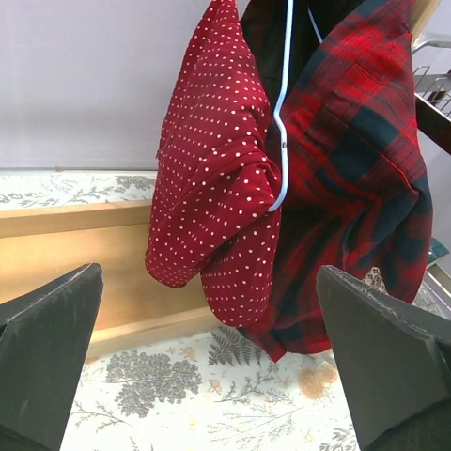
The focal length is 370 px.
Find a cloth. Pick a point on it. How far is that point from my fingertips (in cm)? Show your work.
Where the fingertips would meet: pixel (209, 273), depth ≈ 14.9 cm
Cloth: pixel (212, 227), depth ≈ 30.7 cm
Ahead = object depth - fingertip depth = 30.7 - 14.9 = 15.8 cm
Right of the fingertips ≈ 0.2 cm
Down from the fingertips ≈ -1.9 cm
Distance = √(ahead² + right² + down²) = √(15.8² + 0.2² + (-1.9)²) = 15.9 cm
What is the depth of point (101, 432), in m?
0.444
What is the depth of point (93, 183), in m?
0.708
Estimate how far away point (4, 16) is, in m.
0.523
